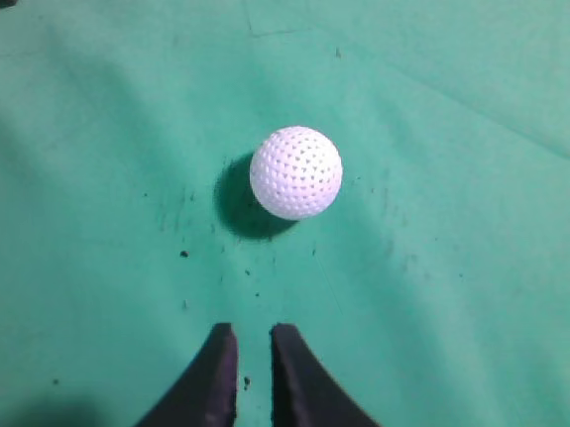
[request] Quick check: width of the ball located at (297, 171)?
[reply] 41 mm
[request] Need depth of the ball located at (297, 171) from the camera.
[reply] 202 mm
